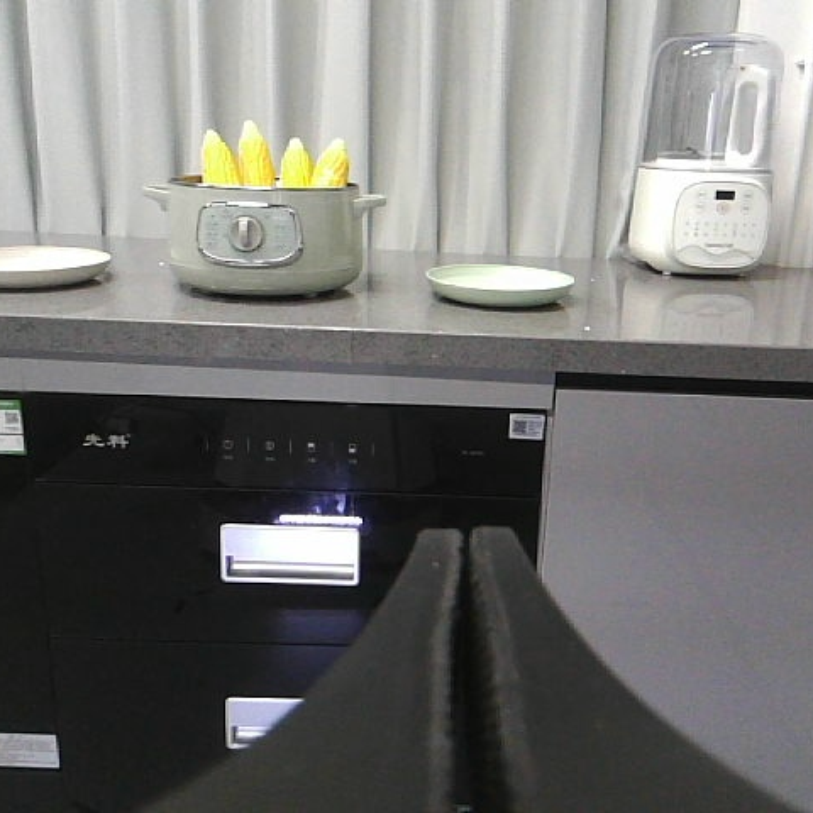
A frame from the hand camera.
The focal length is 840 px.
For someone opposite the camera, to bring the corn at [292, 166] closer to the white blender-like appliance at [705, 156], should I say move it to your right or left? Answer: left
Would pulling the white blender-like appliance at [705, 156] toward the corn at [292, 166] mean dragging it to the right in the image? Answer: no
